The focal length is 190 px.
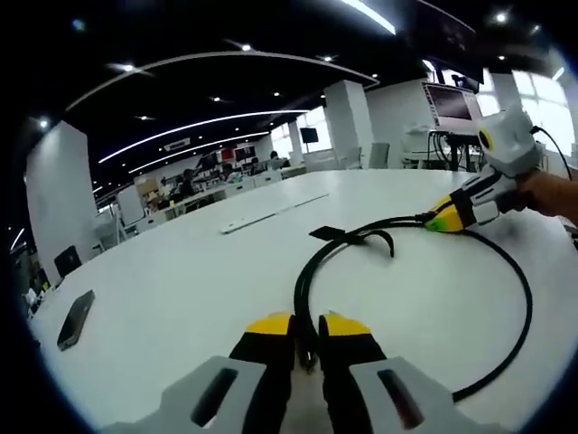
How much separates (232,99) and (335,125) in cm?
261.4

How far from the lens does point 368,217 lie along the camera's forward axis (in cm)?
29.9

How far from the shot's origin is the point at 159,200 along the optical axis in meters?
2.030

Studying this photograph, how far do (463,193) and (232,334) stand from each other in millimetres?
285

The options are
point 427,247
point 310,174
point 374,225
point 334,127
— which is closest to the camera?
point 427,247

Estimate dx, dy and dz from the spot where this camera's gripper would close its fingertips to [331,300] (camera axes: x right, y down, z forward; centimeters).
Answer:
(2.5, 1.2, 2.1)

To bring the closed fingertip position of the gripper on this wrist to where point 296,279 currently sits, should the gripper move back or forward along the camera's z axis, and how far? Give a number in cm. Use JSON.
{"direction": "forward", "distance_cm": 5.9}

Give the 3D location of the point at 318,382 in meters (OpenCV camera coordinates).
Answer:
(0.008, 0.089, 0.079)

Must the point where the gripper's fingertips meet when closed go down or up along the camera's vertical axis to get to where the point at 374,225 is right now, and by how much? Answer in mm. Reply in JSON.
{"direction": "up", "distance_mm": 47}

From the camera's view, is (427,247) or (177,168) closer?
(427,247)

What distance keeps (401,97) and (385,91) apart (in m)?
0.528

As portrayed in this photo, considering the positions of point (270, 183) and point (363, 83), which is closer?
point (270, 183)

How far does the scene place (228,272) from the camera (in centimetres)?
22.0

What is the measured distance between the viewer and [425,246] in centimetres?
18.1

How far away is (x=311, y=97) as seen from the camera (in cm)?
460.9

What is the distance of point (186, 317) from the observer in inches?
5.68

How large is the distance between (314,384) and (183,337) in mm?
119

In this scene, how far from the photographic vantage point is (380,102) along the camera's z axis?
424.9 cm

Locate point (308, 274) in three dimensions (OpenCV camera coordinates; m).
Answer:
(0.004, 0.049, 0.178)

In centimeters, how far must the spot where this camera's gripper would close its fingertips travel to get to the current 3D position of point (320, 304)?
2.9

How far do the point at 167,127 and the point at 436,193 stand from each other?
5542mm

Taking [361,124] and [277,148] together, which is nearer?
[361,124]

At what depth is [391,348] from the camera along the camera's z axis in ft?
0.291

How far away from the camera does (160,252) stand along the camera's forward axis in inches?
13.62

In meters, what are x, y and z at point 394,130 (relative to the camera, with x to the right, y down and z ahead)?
(2.406, -2.480, 4.293)

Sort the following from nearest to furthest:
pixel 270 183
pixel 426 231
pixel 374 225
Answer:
pixel 426 231 < pixel 374 225 < pixel 270 183

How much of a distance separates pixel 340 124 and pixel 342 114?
0.253m
